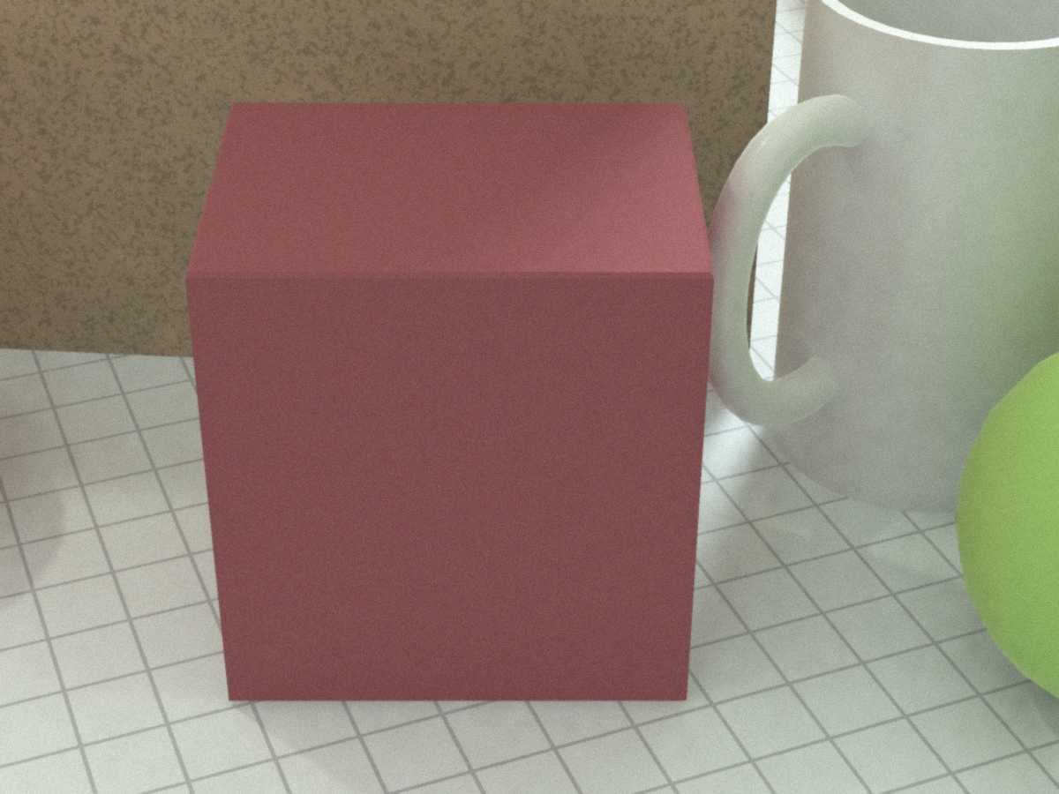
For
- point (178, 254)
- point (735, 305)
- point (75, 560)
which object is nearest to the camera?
point (735, 305)

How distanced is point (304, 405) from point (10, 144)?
151 millimetres

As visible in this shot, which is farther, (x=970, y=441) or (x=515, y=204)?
(x=970, y=441)

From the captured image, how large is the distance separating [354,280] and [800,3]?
0.38 m

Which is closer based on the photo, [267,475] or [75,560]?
[267,475]

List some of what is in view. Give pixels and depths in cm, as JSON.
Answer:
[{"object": "box", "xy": [453, 399], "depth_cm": 35.0}]

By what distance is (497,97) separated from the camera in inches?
17.63

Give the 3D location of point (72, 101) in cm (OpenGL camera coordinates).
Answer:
(-10.4, 6.7, -45.6)

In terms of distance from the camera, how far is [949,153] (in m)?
0.39

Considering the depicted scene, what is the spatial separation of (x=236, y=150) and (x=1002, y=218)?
0.498ft

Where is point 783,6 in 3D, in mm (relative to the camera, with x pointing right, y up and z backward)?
(86, 132, -677)

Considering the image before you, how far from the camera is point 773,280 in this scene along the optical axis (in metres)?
0.53

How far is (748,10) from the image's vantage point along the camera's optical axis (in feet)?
1.42

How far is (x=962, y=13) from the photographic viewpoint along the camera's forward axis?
44.3 cm

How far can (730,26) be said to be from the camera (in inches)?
17.09

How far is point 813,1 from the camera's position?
1.328 ft

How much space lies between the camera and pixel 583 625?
1.244 ft

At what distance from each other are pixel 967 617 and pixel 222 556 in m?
0.15
